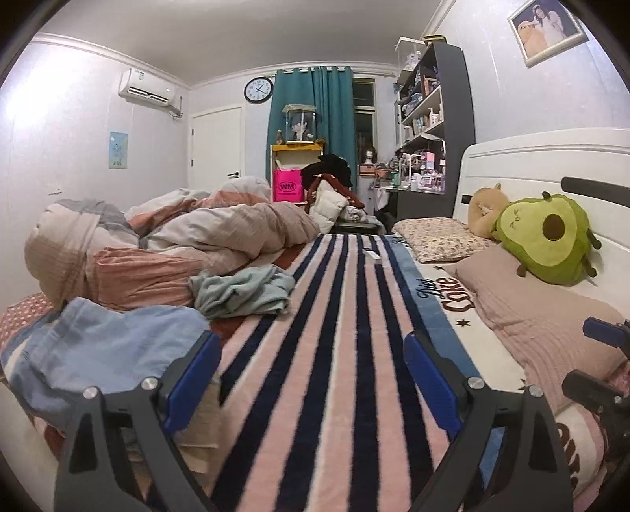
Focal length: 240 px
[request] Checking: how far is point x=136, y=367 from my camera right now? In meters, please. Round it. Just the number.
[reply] 0.19
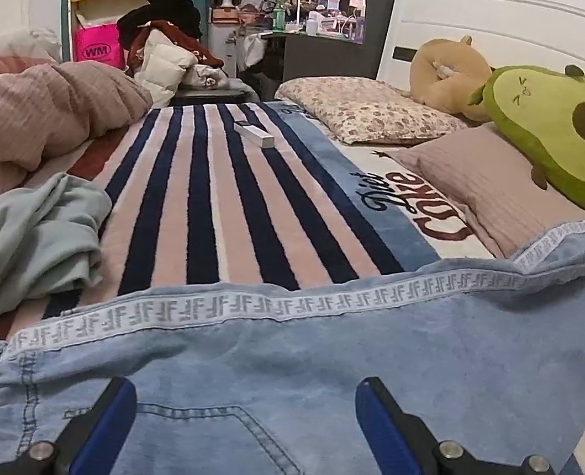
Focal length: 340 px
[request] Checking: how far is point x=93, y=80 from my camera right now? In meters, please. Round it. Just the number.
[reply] 0.59
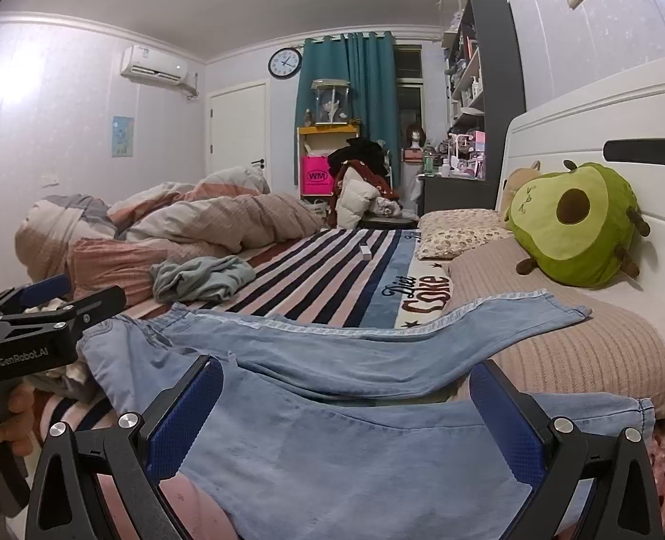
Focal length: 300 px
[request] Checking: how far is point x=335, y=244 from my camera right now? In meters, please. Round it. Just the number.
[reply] 1.21
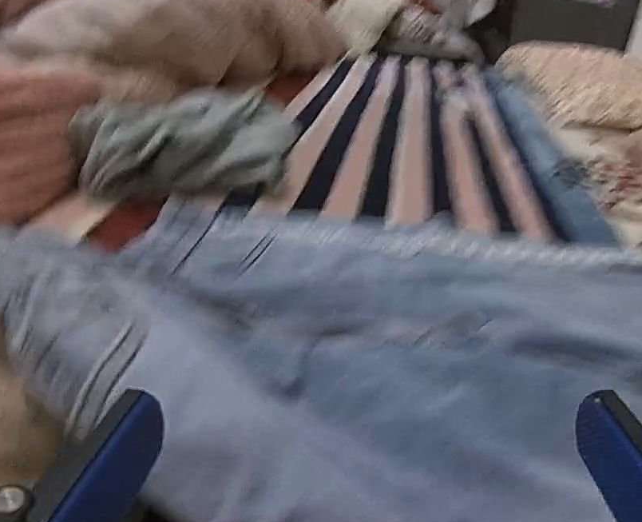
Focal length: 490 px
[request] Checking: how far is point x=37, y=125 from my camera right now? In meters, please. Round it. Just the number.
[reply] 0.45
